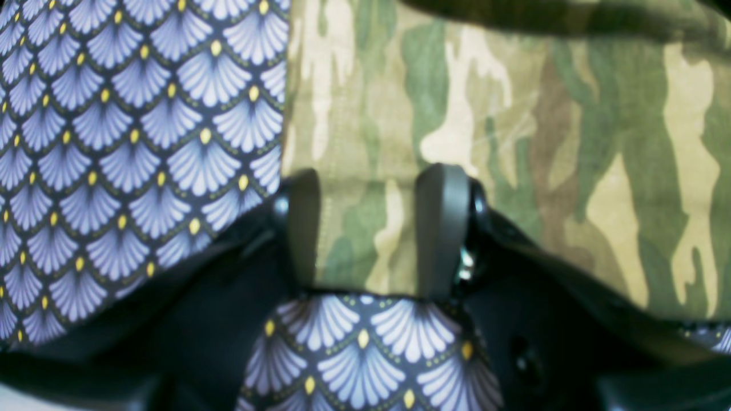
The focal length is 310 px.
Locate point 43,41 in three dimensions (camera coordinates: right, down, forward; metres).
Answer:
(-0.171, -0.087, 0.157)

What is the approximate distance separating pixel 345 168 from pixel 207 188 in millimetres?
64

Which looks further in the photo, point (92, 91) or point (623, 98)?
point (92, 91)

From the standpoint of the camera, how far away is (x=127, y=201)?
0.140 m

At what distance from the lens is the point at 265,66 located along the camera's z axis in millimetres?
136

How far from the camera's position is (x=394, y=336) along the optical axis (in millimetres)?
116

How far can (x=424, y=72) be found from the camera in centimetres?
11.8

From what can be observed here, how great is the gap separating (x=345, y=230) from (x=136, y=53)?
13.4cm

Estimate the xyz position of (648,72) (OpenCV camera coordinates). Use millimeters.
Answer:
(99, -49, 109)

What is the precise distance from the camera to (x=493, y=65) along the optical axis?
11.7cm

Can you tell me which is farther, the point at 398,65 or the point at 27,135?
the point at 27,135

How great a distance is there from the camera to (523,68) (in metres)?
0.116

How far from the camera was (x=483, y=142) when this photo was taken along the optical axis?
116 millimetres

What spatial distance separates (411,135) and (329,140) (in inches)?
1.21

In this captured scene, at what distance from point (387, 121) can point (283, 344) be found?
0.096 meters

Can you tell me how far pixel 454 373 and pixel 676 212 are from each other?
95 millimetres

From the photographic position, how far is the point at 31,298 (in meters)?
0.145

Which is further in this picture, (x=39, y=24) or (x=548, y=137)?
(x=39, y=24)

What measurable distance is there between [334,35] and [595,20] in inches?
3.79

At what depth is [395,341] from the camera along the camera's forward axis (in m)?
0.115

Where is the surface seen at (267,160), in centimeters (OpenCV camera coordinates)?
(-4.4, -2.0, 13.1)
